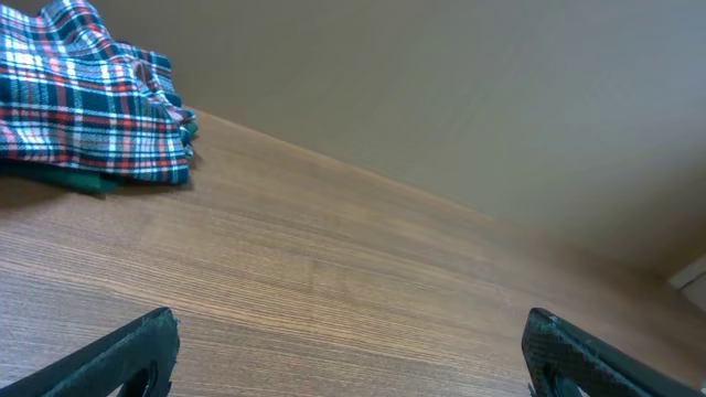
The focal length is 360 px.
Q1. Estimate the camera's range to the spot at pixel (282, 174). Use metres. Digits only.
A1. 0.513

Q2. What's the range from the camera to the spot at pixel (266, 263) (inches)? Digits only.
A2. 14.0

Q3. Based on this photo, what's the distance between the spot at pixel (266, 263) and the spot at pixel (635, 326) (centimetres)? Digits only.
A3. 62.9

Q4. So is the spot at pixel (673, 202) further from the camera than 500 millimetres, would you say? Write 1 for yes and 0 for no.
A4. 1

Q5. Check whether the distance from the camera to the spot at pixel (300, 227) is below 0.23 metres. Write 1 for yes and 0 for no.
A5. 0

